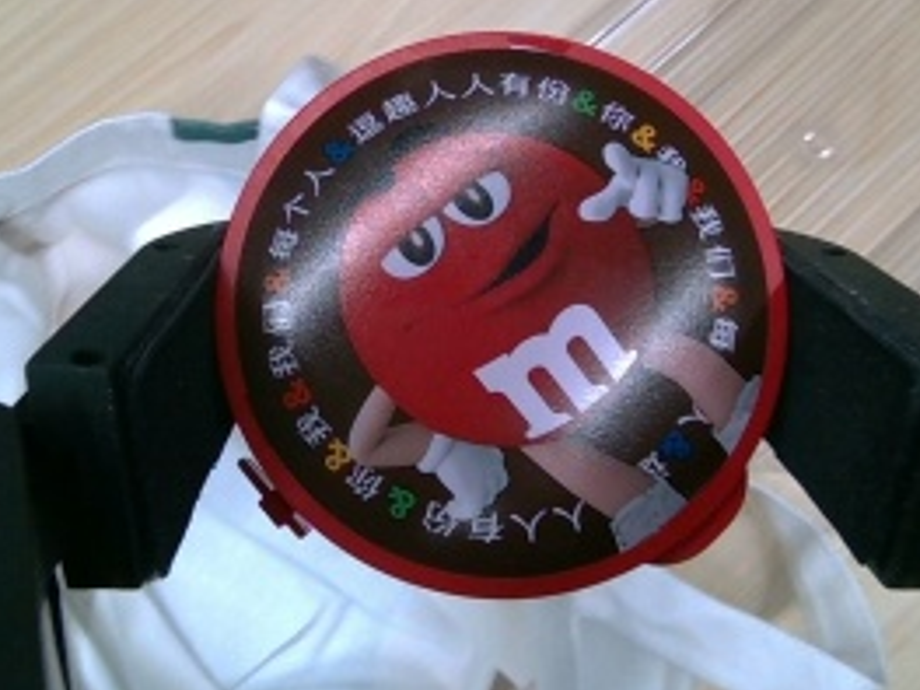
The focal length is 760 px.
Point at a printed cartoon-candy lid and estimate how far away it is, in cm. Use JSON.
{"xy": [505, 295], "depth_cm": 7.7}
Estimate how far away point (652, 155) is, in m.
0.078
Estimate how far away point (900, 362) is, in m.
0.070
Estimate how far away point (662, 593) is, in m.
0.264
